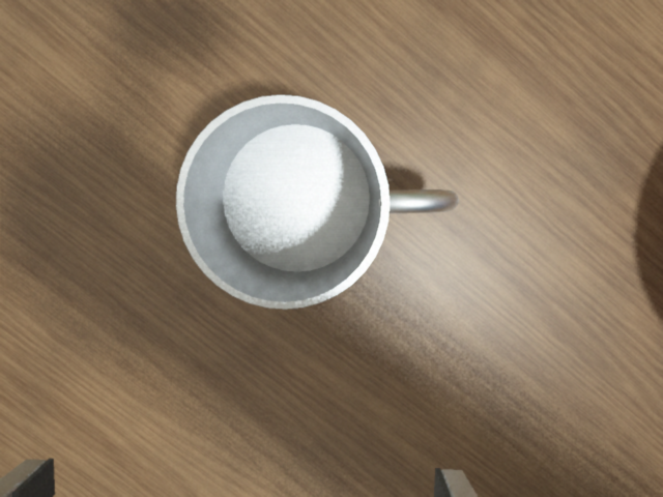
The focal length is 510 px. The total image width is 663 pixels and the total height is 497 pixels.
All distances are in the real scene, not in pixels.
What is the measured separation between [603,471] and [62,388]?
33.2 cm

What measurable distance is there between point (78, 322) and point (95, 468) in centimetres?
9.2

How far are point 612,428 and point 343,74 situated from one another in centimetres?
26.4

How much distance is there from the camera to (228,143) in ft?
0.81

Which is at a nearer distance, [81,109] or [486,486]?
[81,109]

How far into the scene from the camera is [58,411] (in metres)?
0.31

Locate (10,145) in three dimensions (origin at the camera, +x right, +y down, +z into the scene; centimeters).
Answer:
(-18.2, -5.8, 28.9)

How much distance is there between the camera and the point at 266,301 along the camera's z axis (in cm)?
21.8

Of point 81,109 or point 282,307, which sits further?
point 81,109

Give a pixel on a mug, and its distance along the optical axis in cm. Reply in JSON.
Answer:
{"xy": [288, 202], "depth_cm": 28.8}

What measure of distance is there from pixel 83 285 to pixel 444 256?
0.696ft

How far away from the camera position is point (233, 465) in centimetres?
31.3

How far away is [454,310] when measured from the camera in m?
0.30

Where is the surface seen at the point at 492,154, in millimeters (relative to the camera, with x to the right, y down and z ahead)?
(91, -53, 288)

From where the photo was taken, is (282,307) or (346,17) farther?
(346,17)

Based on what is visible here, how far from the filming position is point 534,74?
0.28 metres

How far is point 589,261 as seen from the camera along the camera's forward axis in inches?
11.64

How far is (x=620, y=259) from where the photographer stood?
295mm
